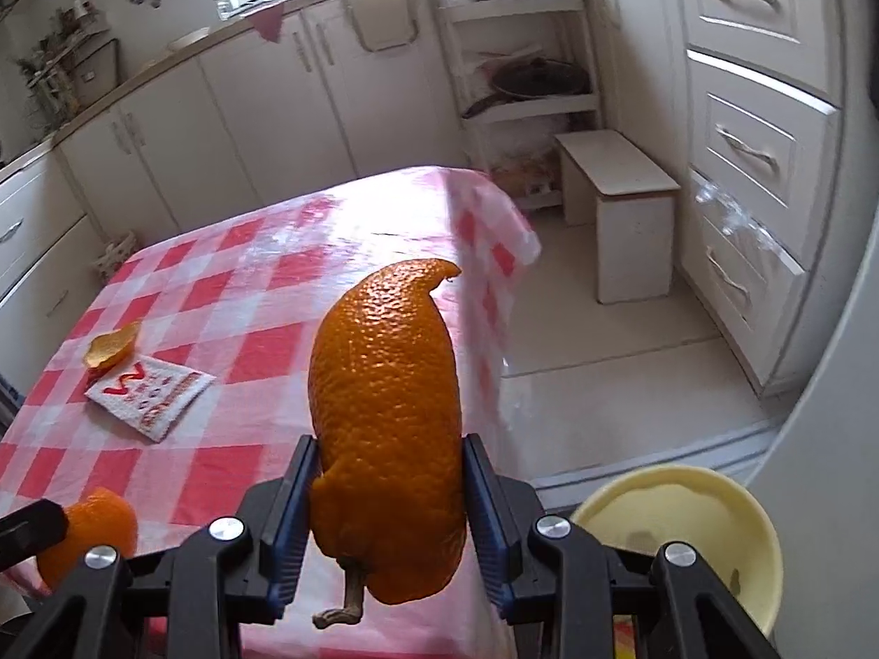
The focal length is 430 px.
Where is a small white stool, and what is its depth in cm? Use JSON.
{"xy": [613, 188], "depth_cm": 67.8}
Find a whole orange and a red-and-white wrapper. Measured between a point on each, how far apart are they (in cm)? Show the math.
Whole orange: at (384, 393), depth ≈ 10.8 cm
Red-and-white wrapper: at (147, 393), depth ≈ 30.8 cm
Difference across the image ≈ 19.7 cm
Depth difference = 30.8 - 10.8 = 20.0 cm
Straight-line distance = √(difference across the image² + depth difference²) = √(19.7² + 20.0²) = 28.1 cm
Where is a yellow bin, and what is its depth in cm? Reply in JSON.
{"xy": [652, 507], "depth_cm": 33.3}
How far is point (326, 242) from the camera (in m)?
0.406
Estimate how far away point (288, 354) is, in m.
0.298
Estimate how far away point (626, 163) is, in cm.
73.4
